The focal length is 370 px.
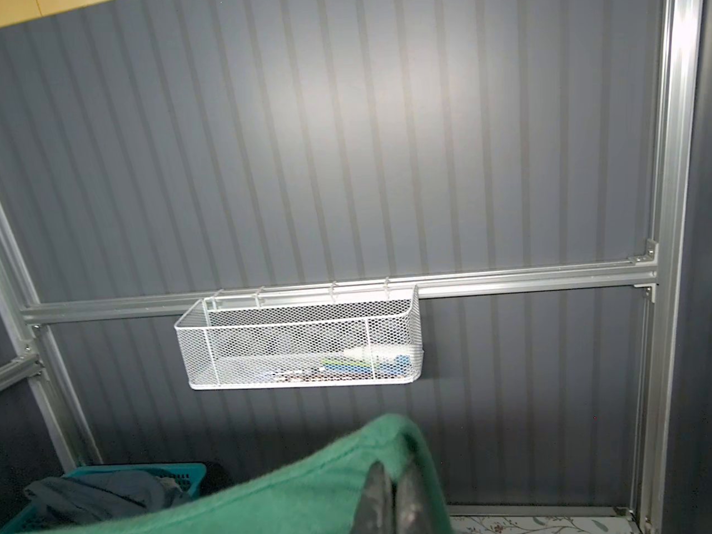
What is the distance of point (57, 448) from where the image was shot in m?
0.913

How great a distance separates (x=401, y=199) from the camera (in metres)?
0.614

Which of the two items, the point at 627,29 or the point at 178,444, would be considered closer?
the point at 627,29

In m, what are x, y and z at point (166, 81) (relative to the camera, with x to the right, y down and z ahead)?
(-0.303, -0.283, 0.652)

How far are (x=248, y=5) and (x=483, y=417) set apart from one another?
0.763 m

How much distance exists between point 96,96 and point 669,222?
0.939 meters

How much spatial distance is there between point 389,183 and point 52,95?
1.981 ft

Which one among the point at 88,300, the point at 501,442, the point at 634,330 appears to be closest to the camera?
the point at 634,330

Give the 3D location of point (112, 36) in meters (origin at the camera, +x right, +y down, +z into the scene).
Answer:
(-0.386, -0.348, 0.653)

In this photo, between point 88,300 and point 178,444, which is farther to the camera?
point 178,444

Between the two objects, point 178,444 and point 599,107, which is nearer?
point 599,107

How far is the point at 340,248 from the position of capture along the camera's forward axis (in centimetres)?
66.4

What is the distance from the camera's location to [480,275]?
61.2cm

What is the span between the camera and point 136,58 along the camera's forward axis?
654 mm

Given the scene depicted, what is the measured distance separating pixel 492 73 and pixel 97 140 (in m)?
0.678

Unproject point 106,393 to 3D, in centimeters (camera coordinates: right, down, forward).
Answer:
(-54.2, 26.3, 89.4)

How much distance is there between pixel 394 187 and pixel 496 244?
18.8 centimetres

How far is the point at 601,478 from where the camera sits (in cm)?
67.1

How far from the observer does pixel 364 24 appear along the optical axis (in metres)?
0.552

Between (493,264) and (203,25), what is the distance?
0.578 meters

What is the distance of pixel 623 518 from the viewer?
2.079ft

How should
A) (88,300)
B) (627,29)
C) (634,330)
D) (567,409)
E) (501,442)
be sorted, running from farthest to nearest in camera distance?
(88,300), (501,442), (567,409), (634,330), (627,29)

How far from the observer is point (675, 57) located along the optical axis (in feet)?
1.482
